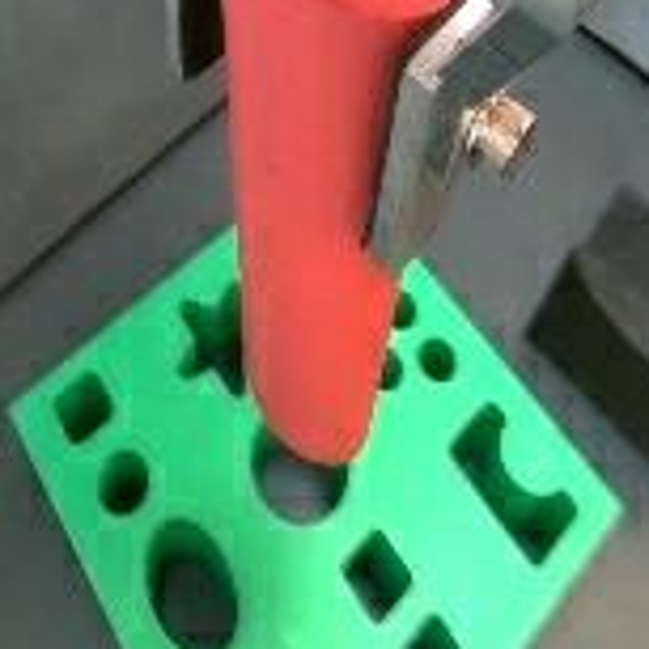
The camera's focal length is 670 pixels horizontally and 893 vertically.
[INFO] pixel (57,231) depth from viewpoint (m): 0.438
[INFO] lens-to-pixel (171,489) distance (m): 0.336
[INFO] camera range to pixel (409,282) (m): 0.406
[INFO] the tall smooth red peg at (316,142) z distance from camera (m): 0.138
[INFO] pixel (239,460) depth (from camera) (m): 0.347
